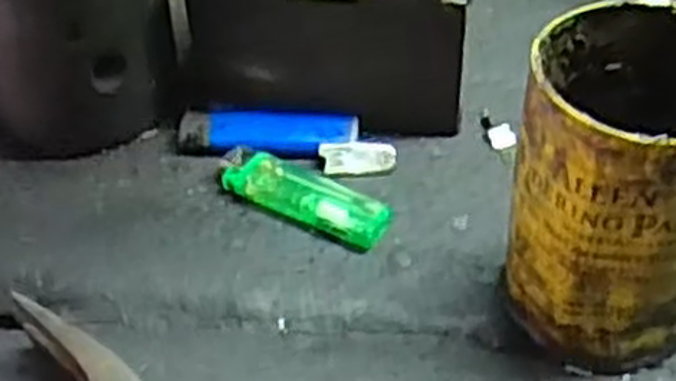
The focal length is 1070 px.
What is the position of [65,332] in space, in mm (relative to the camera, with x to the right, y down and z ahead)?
(-97, 51, 380)

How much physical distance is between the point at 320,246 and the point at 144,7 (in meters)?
0.129

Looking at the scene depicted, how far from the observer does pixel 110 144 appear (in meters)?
0.490

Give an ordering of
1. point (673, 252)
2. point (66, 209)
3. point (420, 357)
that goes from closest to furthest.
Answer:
point (673, 252)
point (420, 357)
point (66, 209)

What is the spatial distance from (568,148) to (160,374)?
17.6cm

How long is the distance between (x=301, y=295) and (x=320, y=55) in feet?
0.363

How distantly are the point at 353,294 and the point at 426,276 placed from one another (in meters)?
0.031

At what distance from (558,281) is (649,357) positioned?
0.174 feet

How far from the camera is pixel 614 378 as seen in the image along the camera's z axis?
39.2 cm

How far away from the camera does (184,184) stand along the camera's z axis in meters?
0.475

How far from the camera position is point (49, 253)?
1.474 feet

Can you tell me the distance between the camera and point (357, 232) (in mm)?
441

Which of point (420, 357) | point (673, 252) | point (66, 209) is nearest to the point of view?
point (673, 252)

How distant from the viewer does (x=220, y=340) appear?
1.364 ft

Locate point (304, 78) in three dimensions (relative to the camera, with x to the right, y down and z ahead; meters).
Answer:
(-0.015, -0.050, 0.480)

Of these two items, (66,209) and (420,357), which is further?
(66,209)

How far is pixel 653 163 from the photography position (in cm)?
32.1

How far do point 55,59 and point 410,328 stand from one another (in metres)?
0.189

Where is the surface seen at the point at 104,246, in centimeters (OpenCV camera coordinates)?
(-9.8, 2.4, 45.1)

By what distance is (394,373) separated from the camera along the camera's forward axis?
1.303 feet

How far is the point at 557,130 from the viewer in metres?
0.337

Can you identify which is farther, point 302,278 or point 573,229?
point 302,278

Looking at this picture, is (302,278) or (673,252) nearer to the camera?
(673,252)
